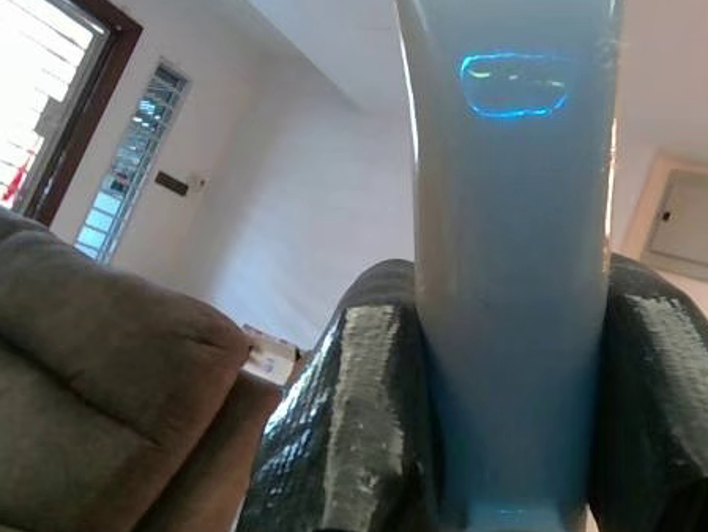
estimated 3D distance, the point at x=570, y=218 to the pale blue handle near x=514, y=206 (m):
0.006
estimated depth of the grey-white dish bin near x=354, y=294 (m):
not in this picture
